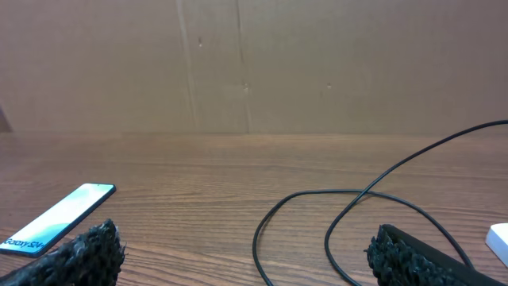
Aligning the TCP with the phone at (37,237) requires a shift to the left.
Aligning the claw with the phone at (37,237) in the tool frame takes 308mm to the left and 204mm down.
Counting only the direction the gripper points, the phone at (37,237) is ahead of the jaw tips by 202mm.
